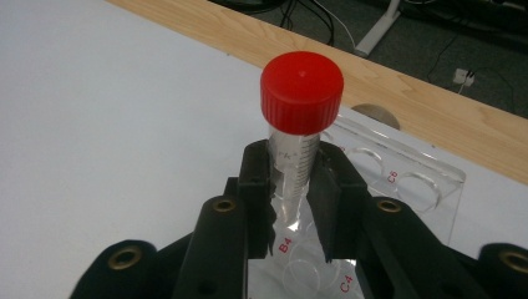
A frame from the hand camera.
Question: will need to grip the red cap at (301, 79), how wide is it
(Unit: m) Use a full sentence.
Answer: The red cap at (301, 79) measures 0.016 m across.

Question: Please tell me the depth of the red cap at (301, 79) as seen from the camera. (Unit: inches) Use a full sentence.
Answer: Along the camera's viewing axis, the red cap at (301, 79) is 2.2 in out.

